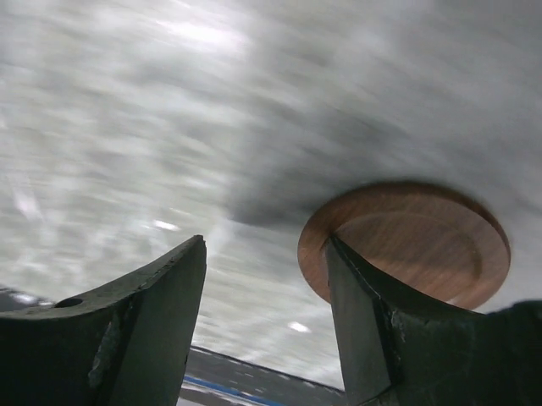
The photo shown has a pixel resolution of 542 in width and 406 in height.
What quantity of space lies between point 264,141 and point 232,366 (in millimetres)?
214

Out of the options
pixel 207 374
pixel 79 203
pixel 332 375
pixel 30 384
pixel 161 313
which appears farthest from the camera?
pixel 207 374

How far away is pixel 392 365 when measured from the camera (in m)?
0.062

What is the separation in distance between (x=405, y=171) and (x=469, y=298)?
0.079 meters

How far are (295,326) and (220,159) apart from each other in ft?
0.415

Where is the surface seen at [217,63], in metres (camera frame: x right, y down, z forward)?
(-0.021, -0.048, 0.115)

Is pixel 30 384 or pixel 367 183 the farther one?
pixel 367 183

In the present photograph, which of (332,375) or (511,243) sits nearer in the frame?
(511,243)

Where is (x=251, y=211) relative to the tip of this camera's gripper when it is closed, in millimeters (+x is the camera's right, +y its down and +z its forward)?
(-7, -13, 7)

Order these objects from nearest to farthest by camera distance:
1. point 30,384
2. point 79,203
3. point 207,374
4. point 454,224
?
point 30,384, point 454,224, point 79,203, point 207,374

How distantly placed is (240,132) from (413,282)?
4.27 inches

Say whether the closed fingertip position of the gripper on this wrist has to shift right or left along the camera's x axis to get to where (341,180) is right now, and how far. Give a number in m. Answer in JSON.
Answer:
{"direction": "right", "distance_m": 0.031}

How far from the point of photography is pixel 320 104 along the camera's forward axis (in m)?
0.116

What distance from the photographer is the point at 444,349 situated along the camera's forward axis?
4.8 cm

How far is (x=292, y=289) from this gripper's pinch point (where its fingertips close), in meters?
0.053

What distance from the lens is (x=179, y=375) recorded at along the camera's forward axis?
110mm

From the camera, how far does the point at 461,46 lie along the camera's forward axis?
0.096 metres

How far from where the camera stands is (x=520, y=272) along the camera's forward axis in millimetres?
146

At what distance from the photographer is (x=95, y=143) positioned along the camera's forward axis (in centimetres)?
15.0

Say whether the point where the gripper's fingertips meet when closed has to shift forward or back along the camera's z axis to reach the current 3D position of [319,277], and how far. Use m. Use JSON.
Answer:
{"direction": "forward", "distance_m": 0.020}

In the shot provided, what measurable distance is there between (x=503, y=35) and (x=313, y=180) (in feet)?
0.251

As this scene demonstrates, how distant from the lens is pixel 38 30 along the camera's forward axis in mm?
121

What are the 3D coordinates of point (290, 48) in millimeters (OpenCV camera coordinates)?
(4, -49, 107)

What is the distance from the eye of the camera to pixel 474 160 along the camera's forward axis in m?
0.117

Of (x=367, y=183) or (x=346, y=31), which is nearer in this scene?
(x=346, y=31)

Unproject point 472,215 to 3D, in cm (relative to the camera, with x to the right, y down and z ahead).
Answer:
(7.6, 0.5, 12.8)

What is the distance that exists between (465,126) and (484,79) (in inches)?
0.63
